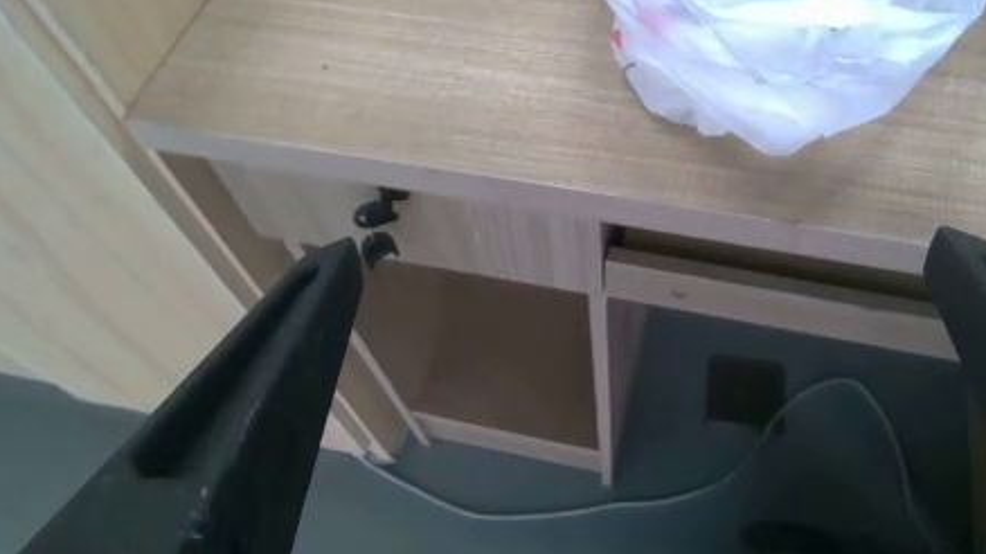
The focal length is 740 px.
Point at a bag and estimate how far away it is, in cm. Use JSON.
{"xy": [775, 59], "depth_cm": 34.2}
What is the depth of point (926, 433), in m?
1.07
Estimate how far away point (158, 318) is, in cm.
75.1
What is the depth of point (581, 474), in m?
1.08
